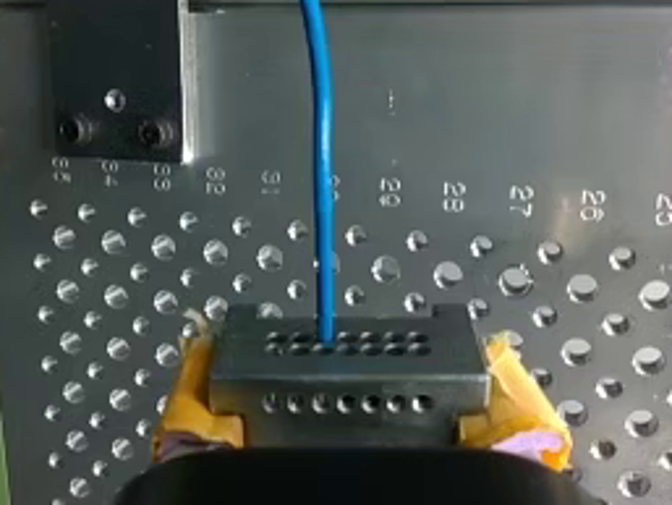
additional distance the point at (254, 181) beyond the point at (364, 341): 13.4 cm
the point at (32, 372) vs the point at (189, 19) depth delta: 5.2 cm
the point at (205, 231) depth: 26.8 cm
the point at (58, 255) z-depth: 28.7 cm
